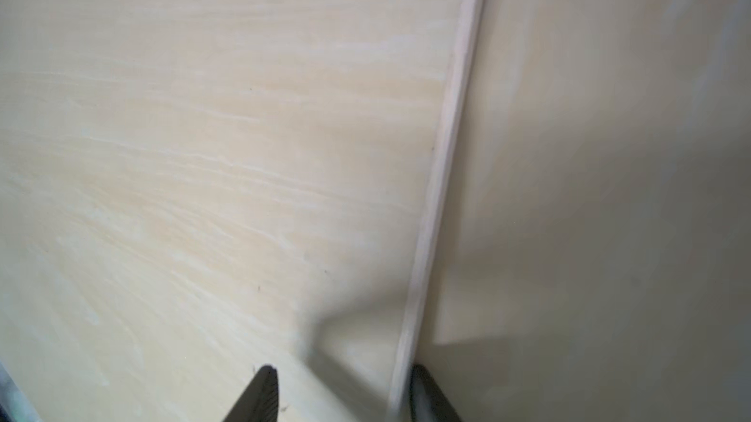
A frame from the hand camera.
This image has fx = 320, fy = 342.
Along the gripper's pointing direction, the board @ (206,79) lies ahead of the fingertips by 0.071m.
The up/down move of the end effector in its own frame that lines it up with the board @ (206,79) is 0.073m up.
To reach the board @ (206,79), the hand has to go left.
